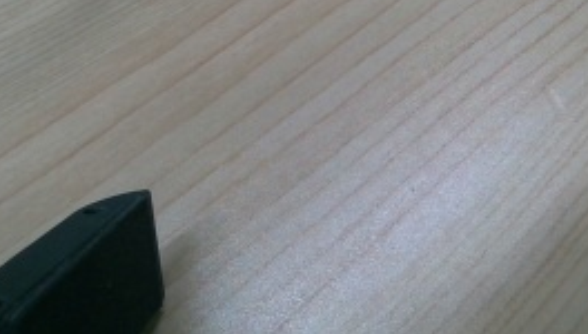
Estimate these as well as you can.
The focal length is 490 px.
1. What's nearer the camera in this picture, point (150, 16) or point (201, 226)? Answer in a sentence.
Point (201, 226) is closest.
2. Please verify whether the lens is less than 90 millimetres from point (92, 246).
Yes.
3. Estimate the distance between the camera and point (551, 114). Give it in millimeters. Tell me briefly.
Somewhere near 114 millimetres.
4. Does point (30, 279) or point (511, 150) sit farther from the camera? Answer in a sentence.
It would be point (511, 150).
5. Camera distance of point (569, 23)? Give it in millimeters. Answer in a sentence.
Its depth is about 127 millimetres.
